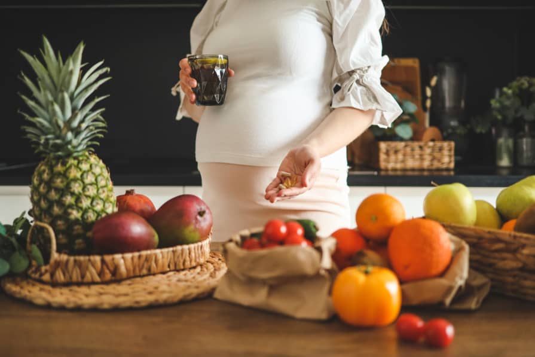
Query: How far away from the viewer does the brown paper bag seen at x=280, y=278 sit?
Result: The camera sees the brown paper bag seen at x=280, y=278 at a depth of 116.8 centimeters.
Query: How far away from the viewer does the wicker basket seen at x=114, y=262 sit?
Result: The camera sees the wicker basket seen at x=114, y=262 at a depth of 127.4 centimeters.
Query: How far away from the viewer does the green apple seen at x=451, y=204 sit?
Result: The camera sees the green apple seen at x=451, y=204 at a depth of 130.8 centimeters.
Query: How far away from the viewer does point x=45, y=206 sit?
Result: The camera sees point x=45, y=206 at a depth of 131.6 centimeters.
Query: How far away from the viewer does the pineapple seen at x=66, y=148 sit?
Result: The camera sees the pineapple seen at x=66, y=148 at a depth of 132.4 centimeters.
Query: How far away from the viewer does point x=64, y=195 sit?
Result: The camera sees point x=64, y=195 at a depth of 131.2 centimeters.
